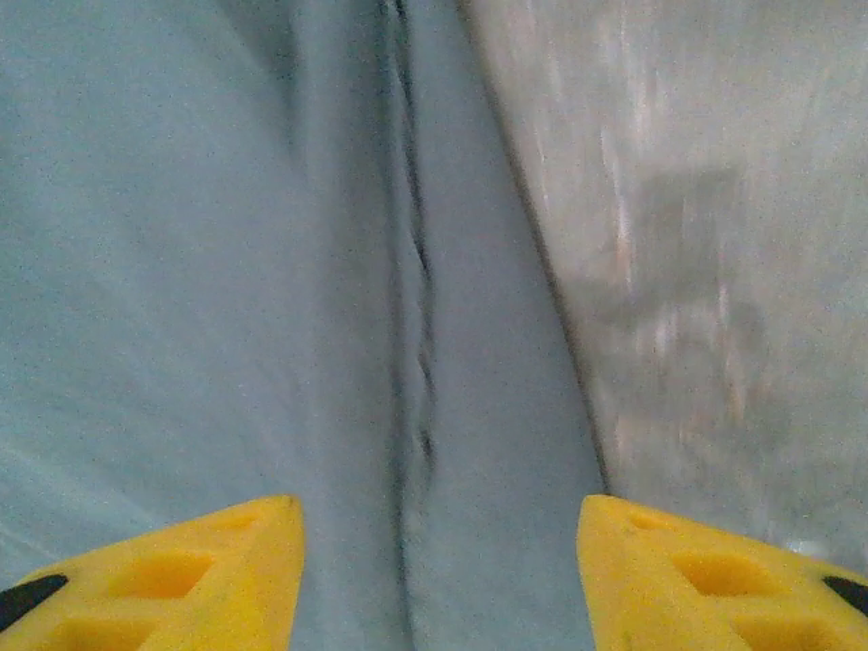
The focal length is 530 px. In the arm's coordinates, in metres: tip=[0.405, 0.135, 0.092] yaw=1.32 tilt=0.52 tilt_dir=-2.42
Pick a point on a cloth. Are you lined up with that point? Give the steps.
Cloth: at (475, 407)
Spot straight below the gripper: (542, 406)
Offset right in the image ≈ -0.021 m
Offset up in the image ≈ -0.003 m
Image right, in the arm's axes = (cos(yaw), sin(yaw)) = (cos(1.32), sin(1.32)) = (0.248, 0.969)
Image up, in the arm's axes = (-sin(yaw), cos(yaw)) = (-0.969, 0.248)
Move = offset right × image right + offset up × image up = -0.021 × (0.248, 0.969) + (-0.003) × (-0.969, 0.248) = (-0.002, -0.021) m
New position = tip + move = (0.405, 0.135) + (-0.002, -0.021) = (0.403, 0.114) m
Distance to move = √((-0.002)² + (-0.021)²) = 0.021 m
Lined up (within 0.02 m)? 0.021 ≥ 0.02, so no
